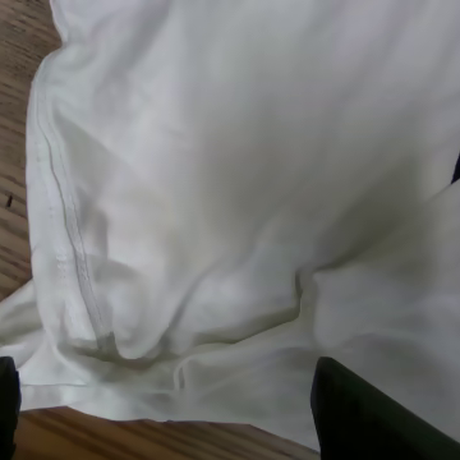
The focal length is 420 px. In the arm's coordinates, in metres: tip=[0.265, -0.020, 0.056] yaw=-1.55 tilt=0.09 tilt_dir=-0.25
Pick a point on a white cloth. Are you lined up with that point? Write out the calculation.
White cloth: pixel (249, 125)
Where the gripper would land: (163, 255)
Gap right in the image ~ 0.030 m
Gap up in the image ~ 0.048 m
Image right, in the arm's axes = (cos(yaw), sin(yaw)) = (cos(-1.55), sin(-1.55)) = (0.021, -1.000)
Image up, in the arm's axes = (-sin(yaw), cos(yaw)) = (1.000, 0.021)
Move = gap right * image right + gap up * image up = 0.030 * (0.021, -1.000) + 0.048 * (1.000, 0.021) = (0.049, -0.029) m
New position = tip + move = (0.265, -0.020) + (0.049, -0.029) = (0.314, -0.049) m
Length of the move = sqrt(0.049**2 + (-0.029)**2) = 0.057 m
Lined up (within 0.02 m)? 0.057 >= 0.02, so no
